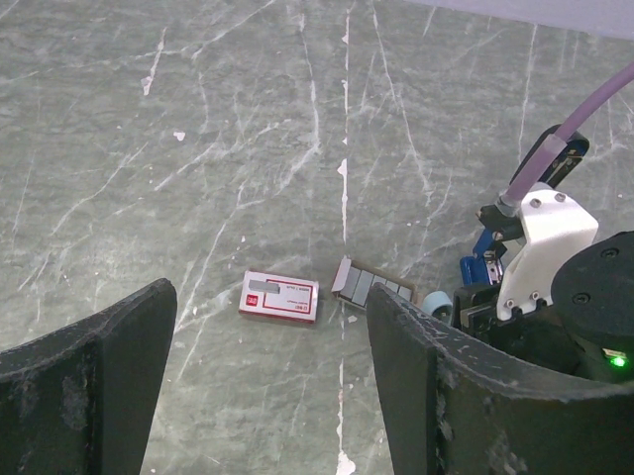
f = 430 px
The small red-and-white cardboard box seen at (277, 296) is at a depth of 38.6 cm.
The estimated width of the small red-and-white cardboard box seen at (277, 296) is 3.9 cm.
